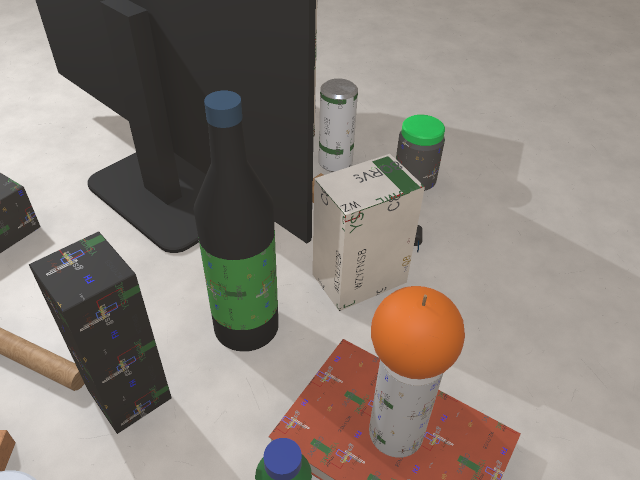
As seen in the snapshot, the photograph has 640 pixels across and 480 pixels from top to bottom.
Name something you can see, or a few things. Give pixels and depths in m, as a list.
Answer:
- box [364,229]: 0.635 m
- bottle [236,234]: 0.542 m

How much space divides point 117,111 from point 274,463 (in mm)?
589

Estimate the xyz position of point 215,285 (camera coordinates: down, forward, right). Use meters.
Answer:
(0.046, 0.602, -0.106)

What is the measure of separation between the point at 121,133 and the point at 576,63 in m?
0.88

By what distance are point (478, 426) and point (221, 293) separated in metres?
0.29

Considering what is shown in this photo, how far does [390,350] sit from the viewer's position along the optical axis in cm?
43.7

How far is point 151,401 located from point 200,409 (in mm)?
51

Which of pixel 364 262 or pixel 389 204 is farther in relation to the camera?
pixel 364 262

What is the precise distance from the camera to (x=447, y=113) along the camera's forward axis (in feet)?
3.39

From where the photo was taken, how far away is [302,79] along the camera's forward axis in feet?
1.76

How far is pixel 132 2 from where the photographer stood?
26.30 inches

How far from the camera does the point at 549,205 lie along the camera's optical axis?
86.4cm

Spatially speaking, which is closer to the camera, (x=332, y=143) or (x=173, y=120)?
(x=173, y=120)

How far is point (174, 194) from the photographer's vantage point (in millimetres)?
830

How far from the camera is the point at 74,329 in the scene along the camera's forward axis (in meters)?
0.48

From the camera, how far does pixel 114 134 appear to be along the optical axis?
96.6 centimetres

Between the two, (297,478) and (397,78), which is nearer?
(297,478)

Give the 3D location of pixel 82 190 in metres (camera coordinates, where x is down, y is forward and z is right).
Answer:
(-0.072, 0.864, -0.346)
